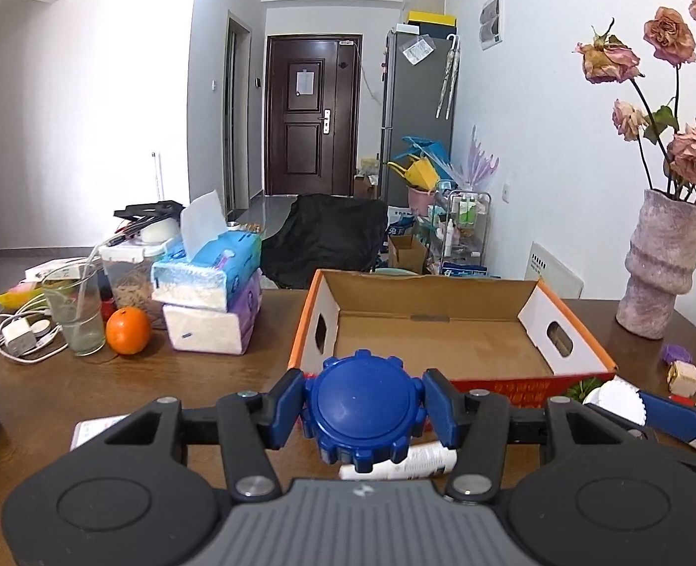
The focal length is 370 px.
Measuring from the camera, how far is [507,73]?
5.400 feet

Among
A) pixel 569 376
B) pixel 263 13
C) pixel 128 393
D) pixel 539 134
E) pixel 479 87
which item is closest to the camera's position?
pixel 569 376

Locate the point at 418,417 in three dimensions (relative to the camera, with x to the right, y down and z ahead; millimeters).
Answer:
(25, 49, 128)

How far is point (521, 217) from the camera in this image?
5.248 ft

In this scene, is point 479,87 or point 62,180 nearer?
point 479,87

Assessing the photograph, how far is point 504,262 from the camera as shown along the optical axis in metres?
1.782

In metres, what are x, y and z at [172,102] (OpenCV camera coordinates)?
(-1.278, -1.294, 2.236)

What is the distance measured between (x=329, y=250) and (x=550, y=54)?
136.4cm

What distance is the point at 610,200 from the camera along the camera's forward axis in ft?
3.053

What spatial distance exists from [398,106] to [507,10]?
4.326 ft

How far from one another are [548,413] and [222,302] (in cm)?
37.9

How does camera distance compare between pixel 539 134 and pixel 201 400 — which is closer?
pixel 201 400

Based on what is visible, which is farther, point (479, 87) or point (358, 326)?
point (479, 87)

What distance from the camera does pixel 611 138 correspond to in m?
0.890

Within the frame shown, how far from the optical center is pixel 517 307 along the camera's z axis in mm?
524

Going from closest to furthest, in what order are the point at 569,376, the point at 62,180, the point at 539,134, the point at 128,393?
1. the point at 569,376
2. the point at 128,393
3. the point at 539,134
4. the point at 62,180

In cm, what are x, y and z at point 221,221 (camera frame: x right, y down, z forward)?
(-17.3, -8.3, 48.3)

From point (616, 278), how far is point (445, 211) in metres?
1.264

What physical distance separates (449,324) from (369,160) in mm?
4170

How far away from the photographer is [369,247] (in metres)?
1.684

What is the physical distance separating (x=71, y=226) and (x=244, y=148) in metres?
2.020

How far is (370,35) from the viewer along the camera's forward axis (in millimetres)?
3850

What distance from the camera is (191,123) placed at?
242.1 cm
